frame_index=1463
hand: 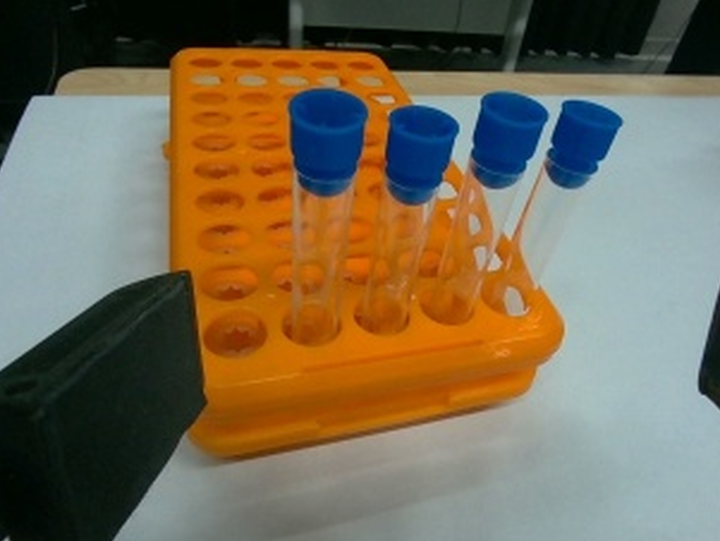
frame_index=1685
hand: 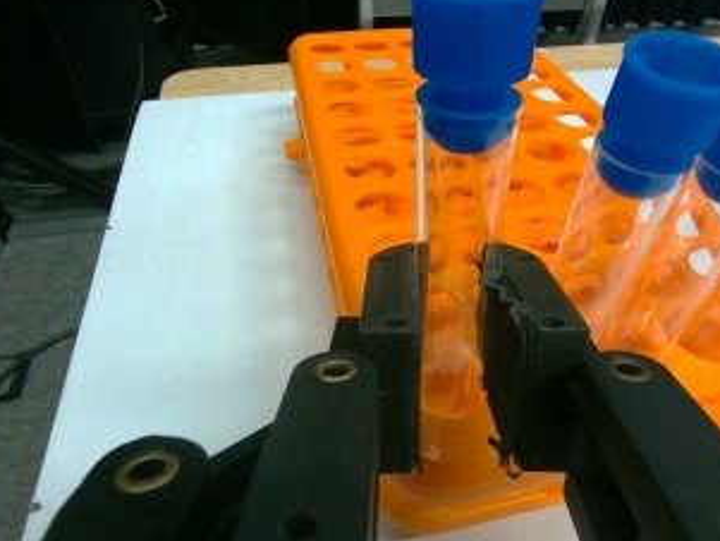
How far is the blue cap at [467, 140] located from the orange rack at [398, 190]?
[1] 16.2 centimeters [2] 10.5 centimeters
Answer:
[2]
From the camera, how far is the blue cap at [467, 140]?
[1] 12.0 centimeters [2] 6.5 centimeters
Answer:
[2]
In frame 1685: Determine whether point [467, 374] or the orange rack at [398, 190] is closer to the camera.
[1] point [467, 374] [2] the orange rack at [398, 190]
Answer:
[1]
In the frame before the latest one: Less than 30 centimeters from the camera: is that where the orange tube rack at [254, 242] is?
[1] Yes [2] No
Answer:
[1]
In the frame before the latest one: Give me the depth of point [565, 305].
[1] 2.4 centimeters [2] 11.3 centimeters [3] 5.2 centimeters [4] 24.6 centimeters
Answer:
[4]
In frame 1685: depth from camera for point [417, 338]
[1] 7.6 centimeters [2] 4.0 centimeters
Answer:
[1]
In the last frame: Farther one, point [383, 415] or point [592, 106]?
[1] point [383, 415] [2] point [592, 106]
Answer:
[2]
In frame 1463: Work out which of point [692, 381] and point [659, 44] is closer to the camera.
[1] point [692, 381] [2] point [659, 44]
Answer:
[1]
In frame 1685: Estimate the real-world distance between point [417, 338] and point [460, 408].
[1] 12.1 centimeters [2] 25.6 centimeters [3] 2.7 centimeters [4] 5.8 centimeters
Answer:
[3]
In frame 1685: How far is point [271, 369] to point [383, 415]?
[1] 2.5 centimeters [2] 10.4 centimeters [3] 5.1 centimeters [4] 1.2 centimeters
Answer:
[2]
